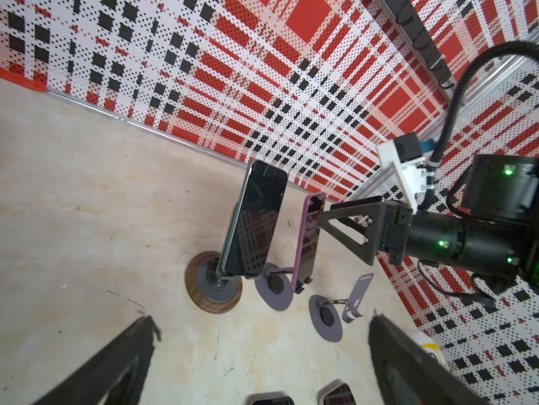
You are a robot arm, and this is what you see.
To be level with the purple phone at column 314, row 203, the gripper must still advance 23.1 centimeters.
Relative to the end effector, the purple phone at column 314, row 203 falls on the right.
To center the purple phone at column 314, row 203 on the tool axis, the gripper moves 7.9 centimeters right and 6.5 centimeters down.
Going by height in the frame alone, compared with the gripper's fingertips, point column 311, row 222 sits higher.
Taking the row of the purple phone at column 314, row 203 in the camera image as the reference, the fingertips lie below it.
